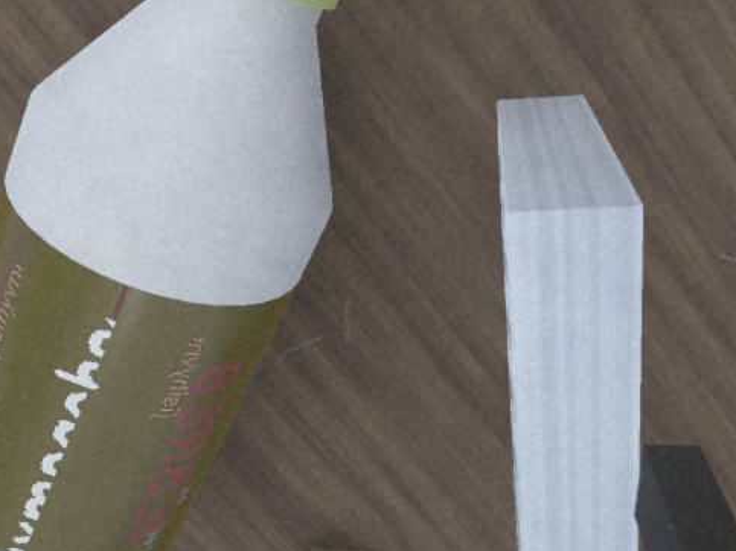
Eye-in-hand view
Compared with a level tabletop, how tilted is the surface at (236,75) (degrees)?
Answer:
33
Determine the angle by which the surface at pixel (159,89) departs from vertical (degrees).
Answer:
59
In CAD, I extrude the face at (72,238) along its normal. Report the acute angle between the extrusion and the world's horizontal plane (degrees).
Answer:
74
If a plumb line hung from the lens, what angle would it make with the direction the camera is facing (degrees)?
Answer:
25
